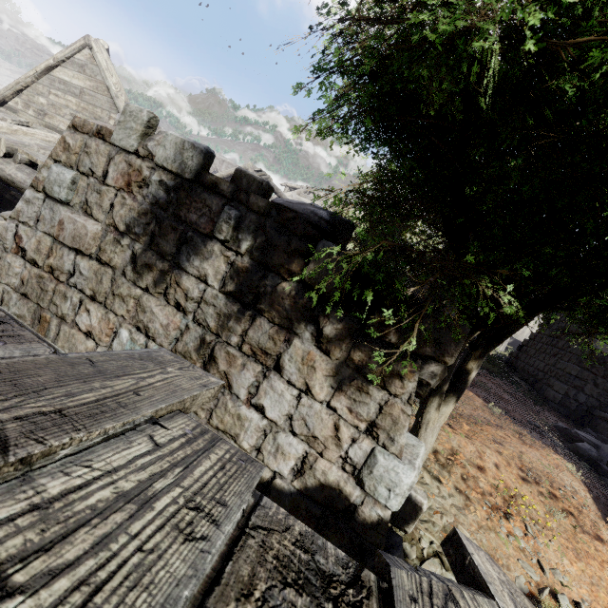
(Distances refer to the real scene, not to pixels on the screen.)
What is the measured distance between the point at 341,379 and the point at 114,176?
10.6 feet

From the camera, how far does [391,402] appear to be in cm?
254

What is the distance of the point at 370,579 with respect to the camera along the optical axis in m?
1.00

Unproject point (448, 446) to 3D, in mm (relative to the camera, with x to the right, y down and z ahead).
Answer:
(2342, 2311, 4914)

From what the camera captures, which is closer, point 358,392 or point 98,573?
point 98,573

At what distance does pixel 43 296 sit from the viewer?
3.63m

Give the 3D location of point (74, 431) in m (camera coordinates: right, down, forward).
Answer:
(-0.68, 0.38, 0.90)

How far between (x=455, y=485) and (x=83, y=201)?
6.08 metres

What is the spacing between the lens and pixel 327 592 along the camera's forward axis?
0.87 meters

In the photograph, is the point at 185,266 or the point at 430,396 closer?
the point at 185,266

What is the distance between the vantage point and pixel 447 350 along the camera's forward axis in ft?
7.89

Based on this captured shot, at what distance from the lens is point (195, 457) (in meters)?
1.09

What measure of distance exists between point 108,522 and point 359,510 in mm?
2539

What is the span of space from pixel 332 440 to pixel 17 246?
14.2ft

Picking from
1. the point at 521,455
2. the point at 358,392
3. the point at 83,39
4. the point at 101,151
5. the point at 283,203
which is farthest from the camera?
the point at 83,39

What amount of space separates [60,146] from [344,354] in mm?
3987

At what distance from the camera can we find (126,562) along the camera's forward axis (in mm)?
627

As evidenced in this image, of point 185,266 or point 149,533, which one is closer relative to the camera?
point 149,533

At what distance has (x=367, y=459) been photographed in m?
2.59

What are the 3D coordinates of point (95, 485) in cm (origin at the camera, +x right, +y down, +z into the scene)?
(-53, 46, 77)

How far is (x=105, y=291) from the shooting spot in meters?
3.37

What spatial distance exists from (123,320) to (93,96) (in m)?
9.70

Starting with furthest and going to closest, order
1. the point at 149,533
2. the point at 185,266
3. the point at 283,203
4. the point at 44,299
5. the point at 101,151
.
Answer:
1. the point at 44,299
2. the point at 101,151
3. the point at 185,266
4. the point at 283,203
5. the point at 149,533
